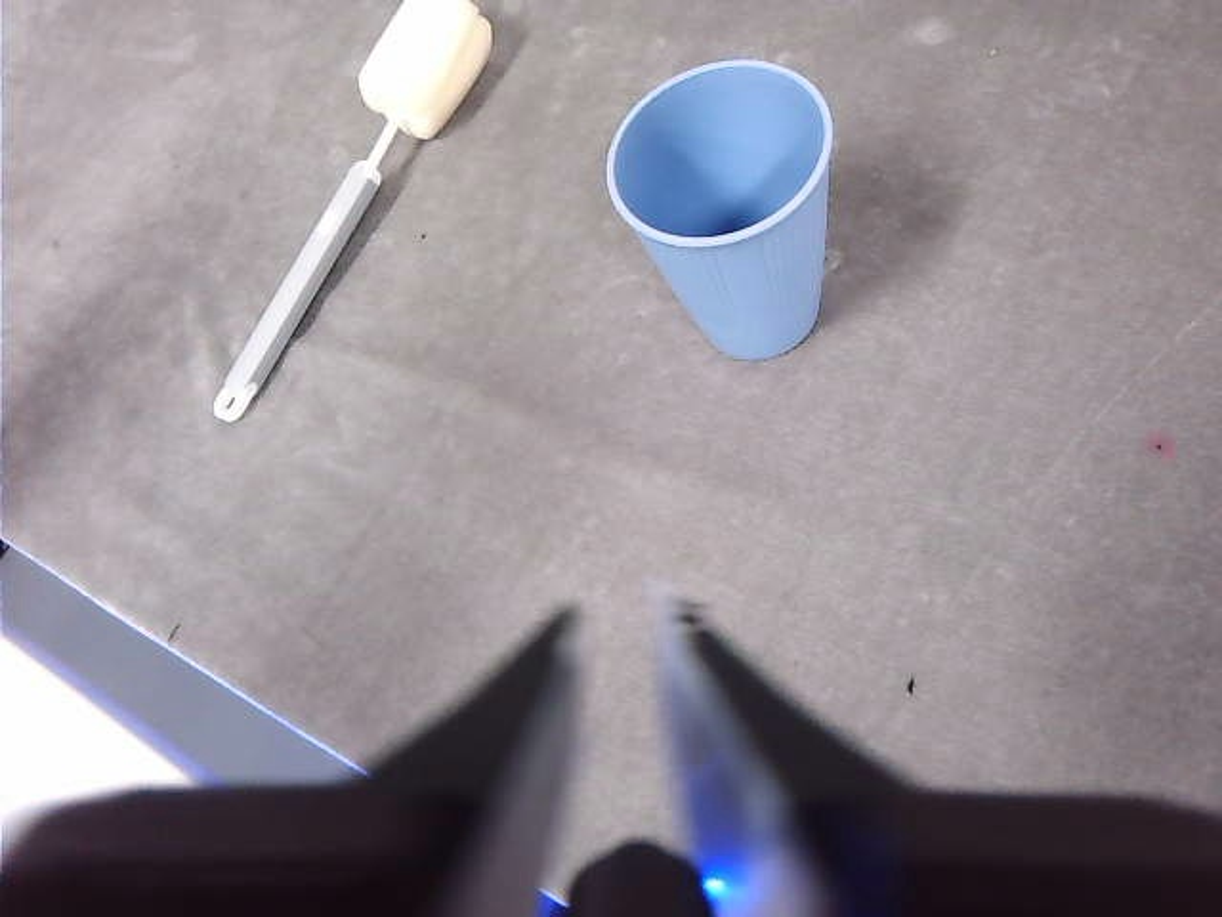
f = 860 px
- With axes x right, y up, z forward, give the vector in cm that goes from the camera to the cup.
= (4.0, 12.6, 36.9)
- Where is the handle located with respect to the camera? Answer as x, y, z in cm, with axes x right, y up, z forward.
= (-20.1, 6.6, 48.9)
